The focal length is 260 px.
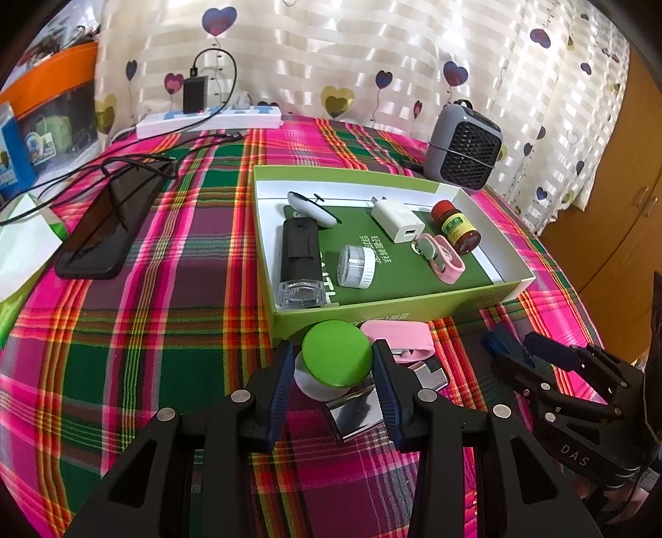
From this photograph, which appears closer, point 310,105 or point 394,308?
point 394,308

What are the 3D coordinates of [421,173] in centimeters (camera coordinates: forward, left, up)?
(34.8, -14.0, 16.5)

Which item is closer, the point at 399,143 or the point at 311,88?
the point at 311,88

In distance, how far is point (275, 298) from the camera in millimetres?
153

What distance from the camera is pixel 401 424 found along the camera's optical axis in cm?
6.8

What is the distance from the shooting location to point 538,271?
0.879 feet

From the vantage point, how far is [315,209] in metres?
0.177

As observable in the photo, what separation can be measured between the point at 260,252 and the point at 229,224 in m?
0.073

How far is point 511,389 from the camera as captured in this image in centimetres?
14.6

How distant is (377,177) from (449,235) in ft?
0.296

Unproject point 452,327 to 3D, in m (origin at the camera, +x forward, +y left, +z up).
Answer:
(0.172, -0.090, -0.034)

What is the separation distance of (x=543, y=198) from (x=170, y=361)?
1.056 metres

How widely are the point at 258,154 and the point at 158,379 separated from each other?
10.64 inches

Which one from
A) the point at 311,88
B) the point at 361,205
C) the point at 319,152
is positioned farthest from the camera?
the point at 311,88

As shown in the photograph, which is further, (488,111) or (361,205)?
(488,111)

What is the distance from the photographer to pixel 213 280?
152 mm

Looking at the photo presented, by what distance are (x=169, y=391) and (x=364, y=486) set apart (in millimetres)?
109

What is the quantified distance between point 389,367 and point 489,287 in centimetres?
11.2

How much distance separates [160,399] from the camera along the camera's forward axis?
99 millimetres

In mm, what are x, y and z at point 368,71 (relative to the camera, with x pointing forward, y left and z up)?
(379, -75, 420)

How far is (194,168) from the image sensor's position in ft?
0.775

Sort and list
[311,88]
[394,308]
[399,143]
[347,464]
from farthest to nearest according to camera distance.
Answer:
1. [399,143]
2. [311,88]
3. [394,308]
4. [347,464]

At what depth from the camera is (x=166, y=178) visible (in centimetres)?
20.7
